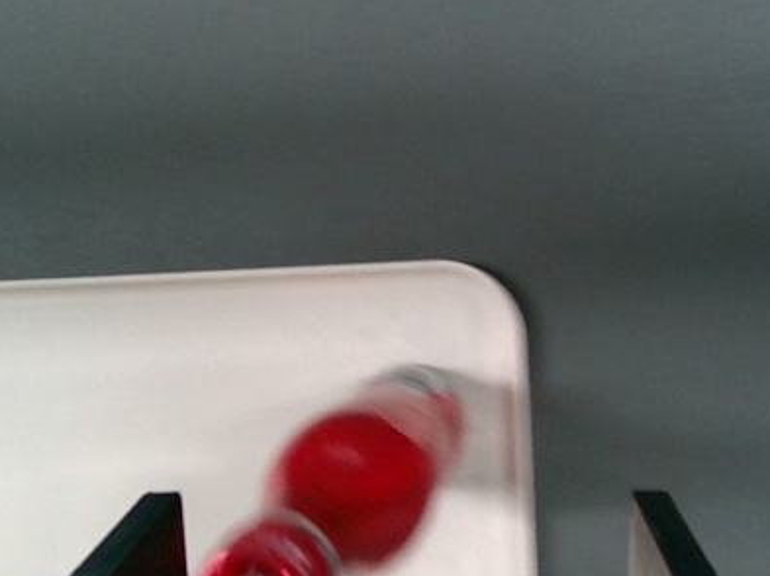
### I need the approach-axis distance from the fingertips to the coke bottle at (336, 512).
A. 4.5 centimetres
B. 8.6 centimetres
A

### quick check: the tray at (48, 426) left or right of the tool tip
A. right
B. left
B

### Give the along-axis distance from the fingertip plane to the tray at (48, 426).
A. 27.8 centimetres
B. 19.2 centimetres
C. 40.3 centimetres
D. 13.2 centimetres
B

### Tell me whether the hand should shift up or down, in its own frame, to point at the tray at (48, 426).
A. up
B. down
B

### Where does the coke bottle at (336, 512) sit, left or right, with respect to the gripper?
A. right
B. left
B

